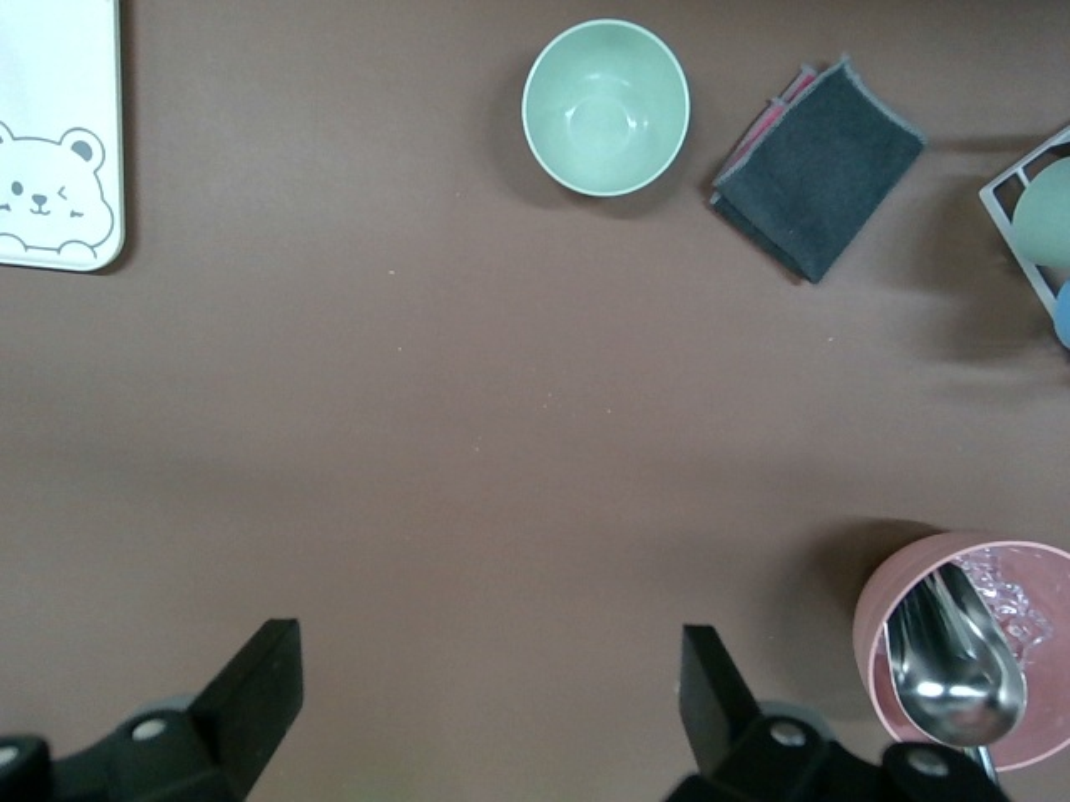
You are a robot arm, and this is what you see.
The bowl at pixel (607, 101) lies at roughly 49 cm from the camera.
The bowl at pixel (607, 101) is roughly 12 cm across.
